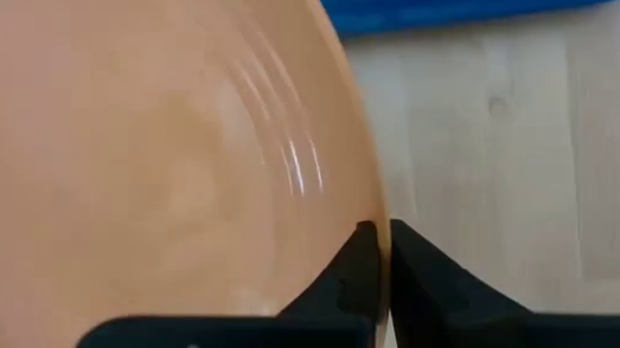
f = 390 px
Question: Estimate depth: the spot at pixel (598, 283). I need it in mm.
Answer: It's about 205 millimetres away.

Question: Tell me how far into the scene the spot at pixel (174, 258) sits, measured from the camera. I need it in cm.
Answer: Roughly 14.7 centimetres.

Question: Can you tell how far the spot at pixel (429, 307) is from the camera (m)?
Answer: Looks like 0.060 metres.

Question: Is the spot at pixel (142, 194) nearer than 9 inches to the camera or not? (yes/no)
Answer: Yes

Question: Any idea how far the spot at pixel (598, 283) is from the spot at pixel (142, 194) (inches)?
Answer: Looks like 9.4 inches.

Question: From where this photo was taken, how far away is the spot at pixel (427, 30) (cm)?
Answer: Roughly 19.9 centimetres from the viewpoint.

